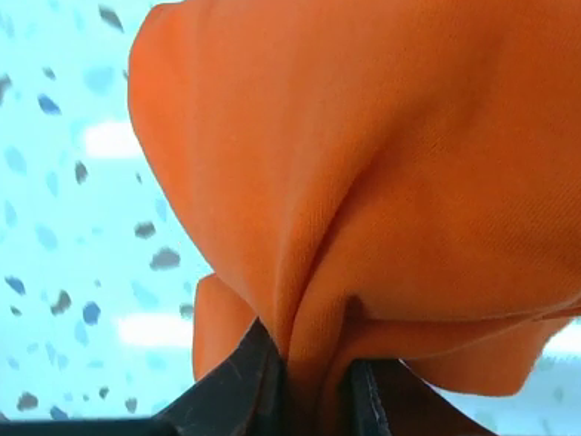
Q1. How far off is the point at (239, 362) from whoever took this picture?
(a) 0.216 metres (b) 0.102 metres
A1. b

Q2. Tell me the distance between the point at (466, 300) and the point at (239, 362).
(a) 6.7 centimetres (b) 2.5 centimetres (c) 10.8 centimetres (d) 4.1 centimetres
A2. d

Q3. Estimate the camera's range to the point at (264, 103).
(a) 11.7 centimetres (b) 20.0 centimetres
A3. a

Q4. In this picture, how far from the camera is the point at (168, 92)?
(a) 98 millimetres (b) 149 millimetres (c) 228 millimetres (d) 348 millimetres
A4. b

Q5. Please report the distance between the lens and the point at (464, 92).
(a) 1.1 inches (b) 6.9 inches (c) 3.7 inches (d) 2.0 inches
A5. c

